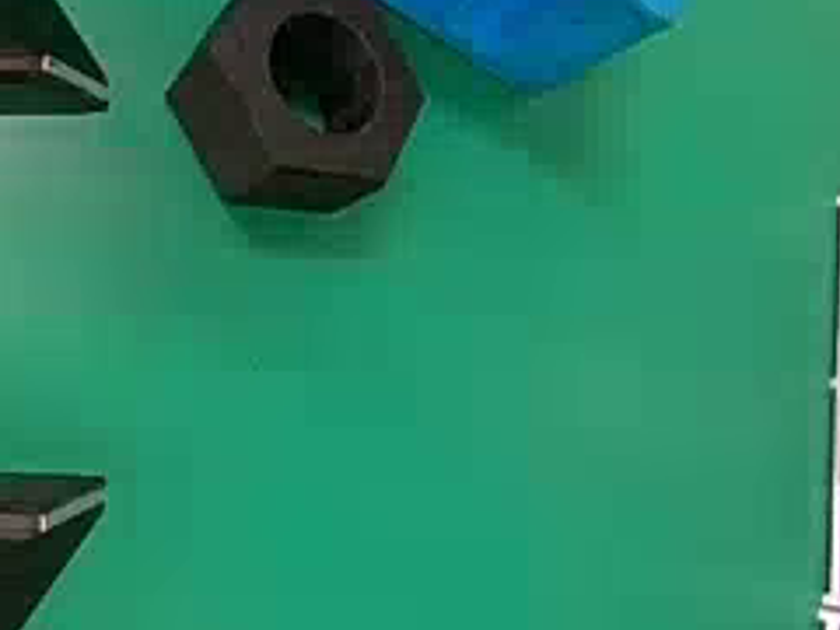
**Which vertical rule-of-thirds line is the nut at x=288, y=124 farther from: left or right?**
right

**After a horizontal flip (left swapped with right), which half of the image would the nut at x=288, y=124 be in, left or right?**
right

